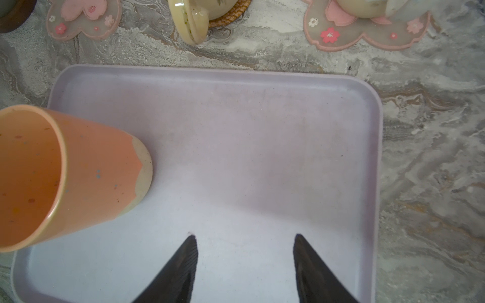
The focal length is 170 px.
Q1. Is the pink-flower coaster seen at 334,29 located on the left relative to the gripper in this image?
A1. no

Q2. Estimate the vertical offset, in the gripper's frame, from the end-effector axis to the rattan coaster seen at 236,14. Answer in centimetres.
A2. up: 13.0cm

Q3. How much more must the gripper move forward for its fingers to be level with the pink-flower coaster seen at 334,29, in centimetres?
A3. 15.6cm

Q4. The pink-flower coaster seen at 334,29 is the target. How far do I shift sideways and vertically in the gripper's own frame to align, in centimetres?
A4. right: 9.7cm and up: 11.3cm

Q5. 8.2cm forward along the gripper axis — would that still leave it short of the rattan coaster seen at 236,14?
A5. yes

